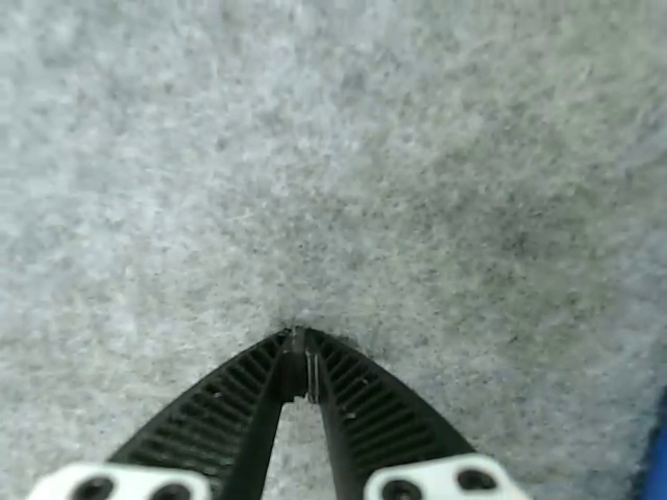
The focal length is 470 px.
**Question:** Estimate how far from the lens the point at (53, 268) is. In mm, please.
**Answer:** 110 mm.

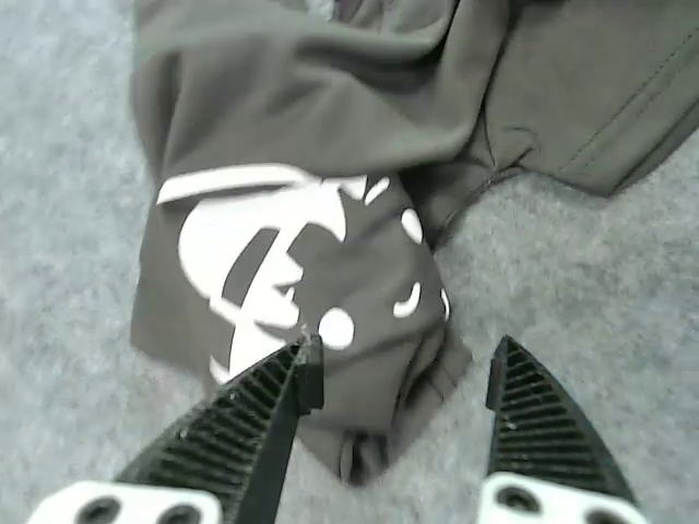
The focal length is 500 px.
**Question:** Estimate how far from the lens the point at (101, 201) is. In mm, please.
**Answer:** 199 mm.

